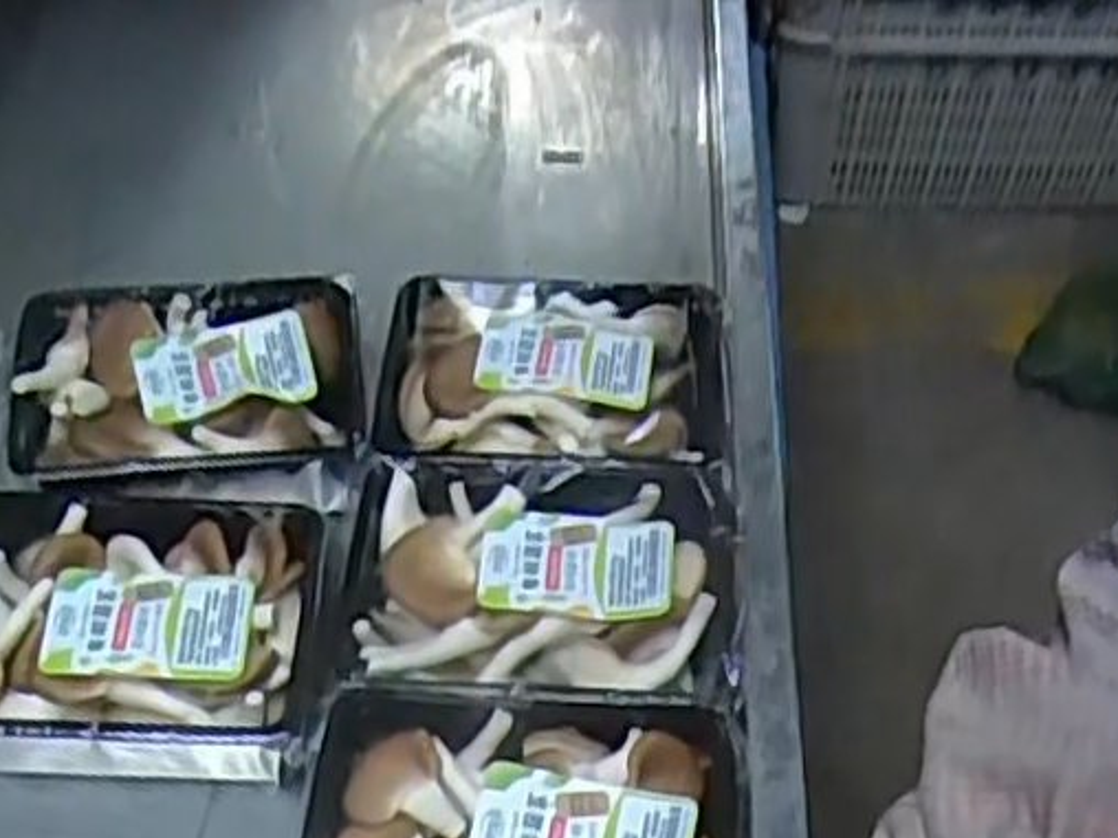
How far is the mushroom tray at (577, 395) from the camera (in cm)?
69.4
